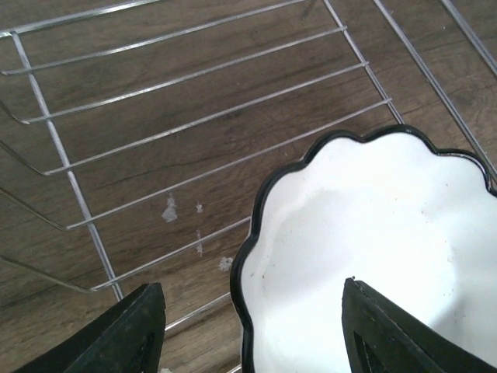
The forward offset of the dish rack at (x=14, y=34) from the gripper's fingertips along the tool axis is 14.6 cm.
The vertical component of the dish rack at (x=14, y=34)'s offset from the gripper axis, in the wrist image, is 8.0 cm up.
The lateral move that lines the hand up with the small white scalloped dish at (x=377, y=233) is 6.6 cm right.
The small white scalloped dish at (x=377, y=233) lies ahead of the gripper tips, along the gripper axis, by 6.4 cm.
The dish rack at (x=14, y=34) lies to the gripper's left.
